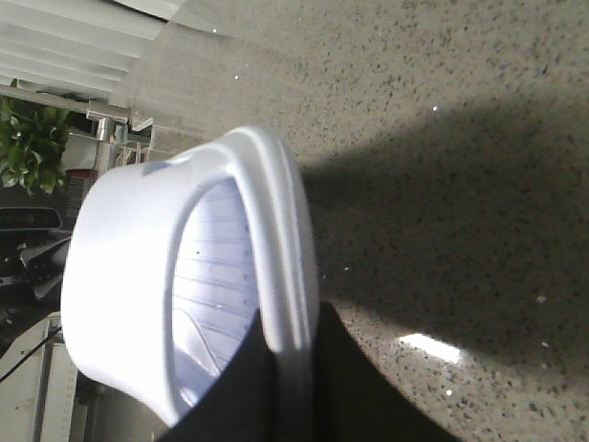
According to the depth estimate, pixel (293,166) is 11 cm from the camera.
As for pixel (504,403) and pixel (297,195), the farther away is pixel (504,403).
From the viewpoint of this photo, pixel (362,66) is 30 cm away.
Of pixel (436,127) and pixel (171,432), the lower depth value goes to pixel (171,432).
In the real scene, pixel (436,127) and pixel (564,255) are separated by 9 cm, point to point.
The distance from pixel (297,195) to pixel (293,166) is 1 cm.
